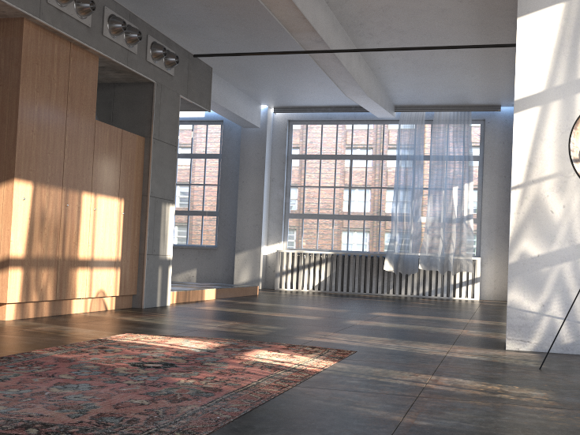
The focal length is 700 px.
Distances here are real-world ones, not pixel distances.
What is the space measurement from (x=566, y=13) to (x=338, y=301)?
22.7 feet

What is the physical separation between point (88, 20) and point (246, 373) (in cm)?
478

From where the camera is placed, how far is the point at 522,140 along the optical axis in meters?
5.53

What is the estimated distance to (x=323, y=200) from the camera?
15.2 m

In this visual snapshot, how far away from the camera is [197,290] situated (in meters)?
10.2

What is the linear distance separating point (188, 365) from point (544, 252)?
9.82ft

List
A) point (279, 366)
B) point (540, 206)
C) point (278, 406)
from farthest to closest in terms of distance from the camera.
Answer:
point (540, 206)
point (279, 366)
point (278, 406)

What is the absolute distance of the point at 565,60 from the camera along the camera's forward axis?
18.0ft

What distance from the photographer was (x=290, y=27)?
8.65 m

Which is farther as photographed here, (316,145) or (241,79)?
(316,145)

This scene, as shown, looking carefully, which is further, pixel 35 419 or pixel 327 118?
pixel 327 118

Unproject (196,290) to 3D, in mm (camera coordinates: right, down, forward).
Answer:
(-1345, 1061, 10193)

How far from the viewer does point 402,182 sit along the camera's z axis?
48.0ft

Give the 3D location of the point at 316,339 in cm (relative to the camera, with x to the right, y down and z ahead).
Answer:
(22, 101, 578)

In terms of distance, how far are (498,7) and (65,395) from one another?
756cm

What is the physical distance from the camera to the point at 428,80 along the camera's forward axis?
1247 cm

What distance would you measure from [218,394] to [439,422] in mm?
1046

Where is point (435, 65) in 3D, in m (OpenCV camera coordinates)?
(2.41, -2.52, 11.47)

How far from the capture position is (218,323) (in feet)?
22.5

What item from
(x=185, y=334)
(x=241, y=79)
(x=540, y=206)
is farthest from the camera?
(x=241, y=79)

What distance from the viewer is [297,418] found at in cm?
284

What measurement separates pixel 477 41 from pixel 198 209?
7.99 meters

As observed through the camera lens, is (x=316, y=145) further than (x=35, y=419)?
Yes
